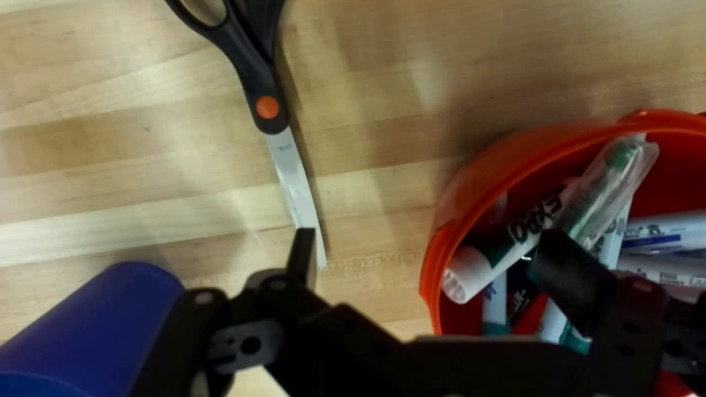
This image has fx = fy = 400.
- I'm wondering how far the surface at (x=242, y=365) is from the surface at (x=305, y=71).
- approx. 146 millimeters
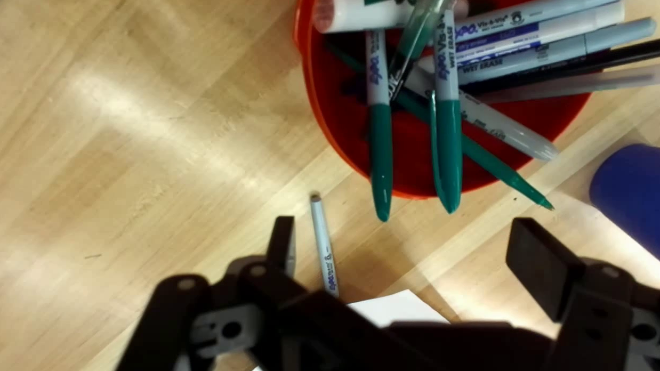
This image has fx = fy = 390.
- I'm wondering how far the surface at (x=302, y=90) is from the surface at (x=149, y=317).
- approx. 174 millimeters
